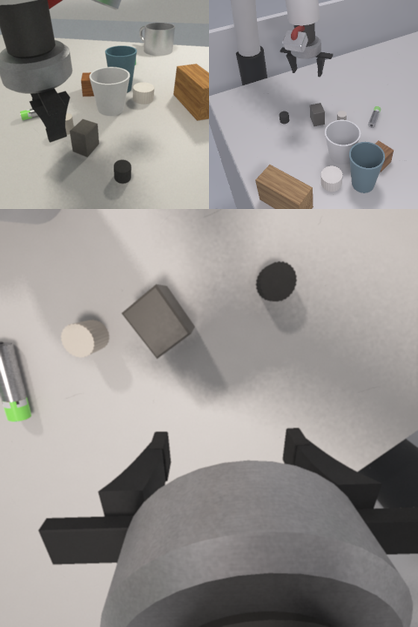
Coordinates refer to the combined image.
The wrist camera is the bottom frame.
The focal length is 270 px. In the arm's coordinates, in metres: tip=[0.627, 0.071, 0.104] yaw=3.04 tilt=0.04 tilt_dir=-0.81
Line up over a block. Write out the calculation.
Block: at (159, 320)
Where the gripper would land: (221, 385)
Error right in the picture ≈ -0.041 m
Error up in the picture ≈ 0.059 m
Picture right, in the arm's axes = (cos(yaw), sin(yaw)) = (cos(3.04), sin(3.04)) = (-0.995, 0.101)
Picture up, in the arm's axes = (-sin(yaw), cos(yaw)) = (-0.101, -0.995)
Move = error right × picture right + error up × picture up = -0.041 × (-0.995, 0.101) + 0.059 × (-0.101, -0.995) = (0.035, -0.063) m
Goal = tip + move = (0.627, 0.071) + (0.035, -0.063) = (0.662, 0.008) m
Distance to move = √(0.035² + (-0.063)²) = 0.072 m
Lined up already (within 0.02 m)? 0.072 ≥ 0.02, so no
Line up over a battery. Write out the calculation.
Battery: at (12, 385)
Where the gripper would land: (221, 385)
Error right in the picture ≈ -0.174 m
Error up in the picture ≈ 0.008 m
Picture right, in the arm's axes = (cos(yaw), sin(yaw)) = (cos(3.04), sin(3.04)) = (-0.995, 0.101)
Picture up, in the arm's axes = (-sin(yaw), cos(yaw)) = (-0.101, -0.995)
Move = error right × picture right + error up × picture up = -0.174 × (-0.995, 0.101) + 0.008 × (-0.101, -0.995) = (0.172, -0.026) m
Goal = tip + move = (0.627, 0.071) + (0.172, -0.026) = (0.799, 0.045) m
Distance to move = √(0.172² + (-0.026)²) = 0.174 m
Lined up already (within 0.02 m)? 0.174 ≥ 0.02, so no
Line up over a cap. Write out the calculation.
Cap: at (276, 281)
Where the gripper would land: (221, 385)
Error right in the picture ≈ 0.037 m
Error up in the picture ≈ 0.080 m
Picture right, in the arm's axes = (cos(yaw), sin(yaw)) = (cos(3.04), sin(3.04)) = (-0.995, 0.101)
Picture up, in the arm's axes = (-sin(yaw), cos(yaw)) = (-0.101, -0.995)
Move = error right × picture right + error up × picture up = 0.037 × (-0.995, 0.101) + 0.080 × (-0.101, -0.995) = (-0.045, -0.076) m
Goal = tip + move = (0.627, 0.071) + (-0.045, -0.076) = (0.582, -0.005) m
Distance to move = √((-0.045)² + (-0.076)²) = 0.088 m
Lined up already (within 0.02 m)? 0.088 ≥ 0.02, so no
